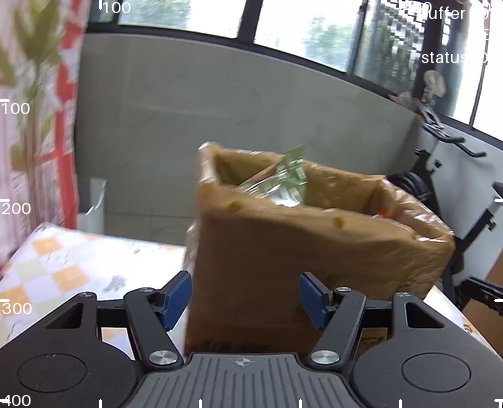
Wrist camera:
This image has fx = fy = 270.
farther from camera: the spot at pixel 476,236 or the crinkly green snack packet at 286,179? spot at pixel 476,236
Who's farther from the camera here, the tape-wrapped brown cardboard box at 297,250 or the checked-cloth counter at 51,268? checked-cloth counter
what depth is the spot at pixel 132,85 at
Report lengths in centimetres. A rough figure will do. 119
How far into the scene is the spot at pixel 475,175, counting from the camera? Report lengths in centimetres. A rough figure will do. 131
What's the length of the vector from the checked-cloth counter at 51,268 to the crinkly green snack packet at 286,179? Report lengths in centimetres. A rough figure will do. 39
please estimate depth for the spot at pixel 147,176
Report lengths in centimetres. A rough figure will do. 143
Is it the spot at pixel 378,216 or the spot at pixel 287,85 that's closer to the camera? spot at pixel 378,216
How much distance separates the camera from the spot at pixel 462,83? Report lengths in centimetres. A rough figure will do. 147
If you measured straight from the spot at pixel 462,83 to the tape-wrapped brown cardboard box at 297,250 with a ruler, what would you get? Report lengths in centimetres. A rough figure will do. 221
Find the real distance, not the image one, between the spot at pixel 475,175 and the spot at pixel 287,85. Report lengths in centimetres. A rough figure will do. 131
